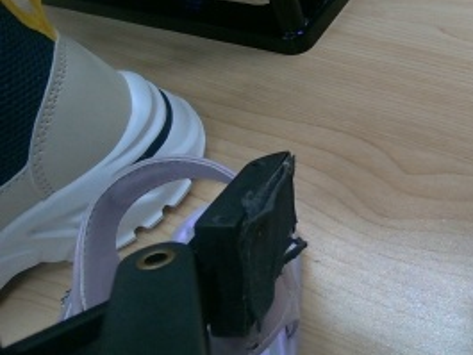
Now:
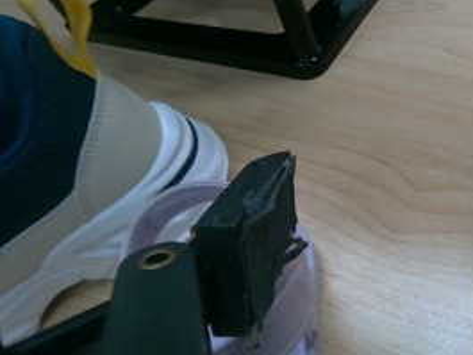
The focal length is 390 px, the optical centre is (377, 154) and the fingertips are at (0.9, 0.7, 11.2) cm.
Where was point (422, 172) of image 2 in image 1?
[412, 154]
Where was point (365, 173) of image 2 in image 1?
[351, 154]
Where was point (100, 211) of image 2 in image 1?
[60, 187]
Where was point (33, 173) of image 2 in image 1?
out of view
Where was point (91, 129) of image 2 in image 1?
[48, 95]
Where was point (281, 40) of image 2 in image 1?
[265, 11]
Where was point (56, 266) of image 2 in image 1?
[9, 247]
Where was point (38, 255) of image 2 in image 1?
out of view
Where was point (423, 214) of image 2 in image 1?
[413, 199]
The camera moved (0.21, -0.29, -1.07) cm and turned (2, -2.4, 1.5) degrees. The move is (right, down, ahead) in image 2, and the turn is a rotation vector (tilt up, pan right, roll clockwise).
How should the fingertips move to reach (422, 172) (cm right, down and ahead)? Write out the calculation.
In image 1: (412, 154)
Lens distortion: small
Without the rotation = (412, 154) rotated by (-2, 2.4, -1.5) degrees = (429, 167)
Parallax in x = 429 - 422 = 7 px, too small to triangulate
Depth by eye ≈ 19.8 cm
Right of the camera = (x - centre x) · depth / focal length = (422 - 377) · 19.8 / 390 = 2.3 cm
Down from the camera = (y - centre y) · depth / focal length = (172 - 154) · 19.8 / 390 = 0.9 cm
From the fingertips = (right, down, depth) - fingertips = (2.3, 0.9, 19.8) - (0.9, 0.7, 11.2) = (1.4, 0.2, 8.6) cm
Between the fingers? no
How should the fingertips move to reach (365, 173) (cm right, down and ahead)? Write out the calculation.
In image 1: (351, 154)
Lens distortion: small
Without the rotation = (351, 154) rotated by (-2, 2.4, -1.5) degrees = (368, 168)
Parallax in y = 168 - 173 = -5 px, too small to triangulate
Depth by eye ≈ 20.2 cm
Right of the camera = (x - centre x) · depth / focal length = (365 - 377) · 20.2 / 390 = -0.6 cm
Down from the camera = (y - centre y) · depth / focal length = (173 - 154) · 20.2 / 390 = 1.0 cm
From the fingertips = (right, down, depth) - fingertips = (-0.6, 1.0, 20.2) - (0.9, 0.7, 11.2) = (-1.5, 0.3, 9.0) cm
Between the fingers? no
